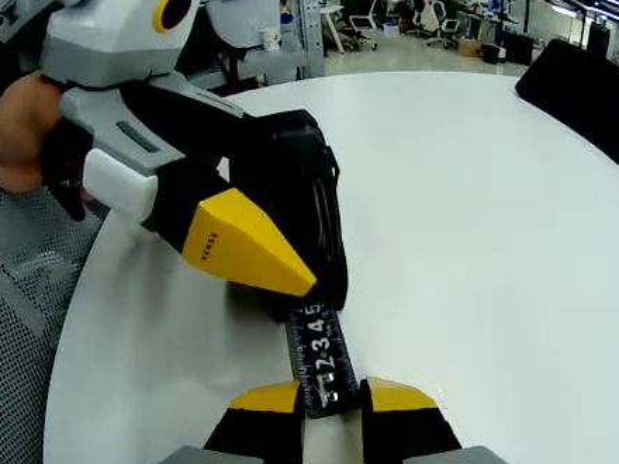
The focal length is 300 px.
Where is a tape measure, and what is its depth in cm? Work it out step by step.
Location: (320, 356)
Edge pixels: (291, 366), (347, 350)
Apparent span = sqrt((347 - 291)^2 + (366 - 350)^2) = 58 px
Real span ≈ 2.5 cm
Depth = focal length * real span / apparent span = 300 * 2.5 / 58 = 12.9 cm
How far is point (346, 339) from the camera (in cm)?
13.8
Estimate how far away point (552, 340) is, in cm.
11.9
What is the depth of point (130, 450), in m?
0.098
